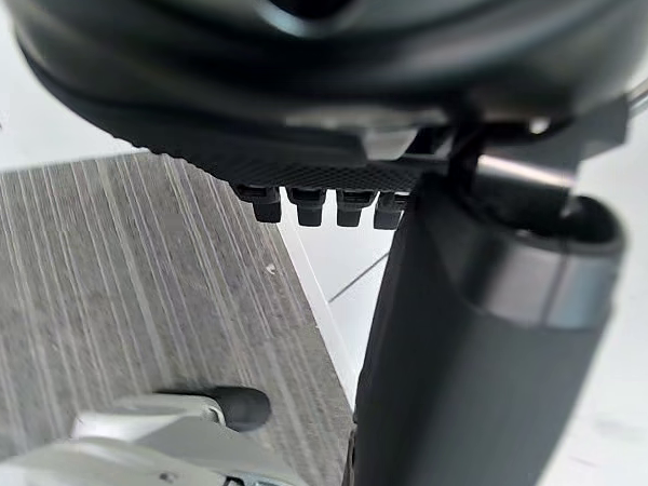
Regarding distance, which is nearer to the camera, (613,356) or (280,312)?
(613,356)

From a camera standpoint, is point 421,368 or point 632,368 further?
point 632,368

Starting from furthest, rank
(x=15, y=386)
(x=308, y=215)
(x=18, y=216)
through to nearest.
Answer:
1. (x=18, y=216)
2. (x=15, y=386)
3. (x=308, y=215)

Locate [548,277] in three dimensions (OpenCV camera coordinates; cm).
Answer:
(2.7, 0.4, 3.8)

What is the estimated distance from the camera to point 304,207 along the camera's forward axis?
0.122 metres

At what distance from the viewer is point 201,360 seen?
553 mm

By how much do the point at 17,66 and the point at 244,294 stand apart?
0.447m

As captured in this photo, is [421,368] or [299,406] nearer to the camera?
[421,368]

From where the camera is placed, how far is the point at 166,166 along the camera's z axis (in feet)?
2.186

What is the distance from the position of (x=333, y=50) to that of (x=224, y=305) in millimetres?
601

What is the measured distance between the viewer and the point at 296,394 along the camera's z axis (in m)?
0.568

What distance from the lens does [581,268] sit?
3.7 cm

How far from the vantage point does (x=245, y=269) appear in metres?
0.631

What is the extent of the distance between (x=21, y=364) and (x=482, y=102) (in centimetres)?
68.7

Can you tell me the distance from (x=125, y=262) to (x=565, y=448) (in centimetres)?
64.8

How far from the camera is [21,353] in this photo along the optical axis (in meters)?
0.494

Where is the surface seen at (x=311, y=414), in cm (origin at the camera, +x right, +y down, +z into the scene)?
(-2.3, 30.9, 56.3)

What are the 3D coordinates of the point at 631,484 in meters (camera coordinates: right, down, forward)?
(0.184, 0.144, 0.172)

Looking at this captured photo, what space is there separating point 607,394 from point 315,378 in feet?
1.574

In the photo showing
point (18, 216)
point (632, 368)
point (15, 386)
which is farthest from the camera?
point (18, 216)

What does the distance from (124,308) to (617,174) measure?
64.2 centimetres

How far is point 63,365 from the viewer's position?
50.2 centimetres

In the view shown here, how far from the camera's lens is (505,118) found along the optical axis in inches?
1.82
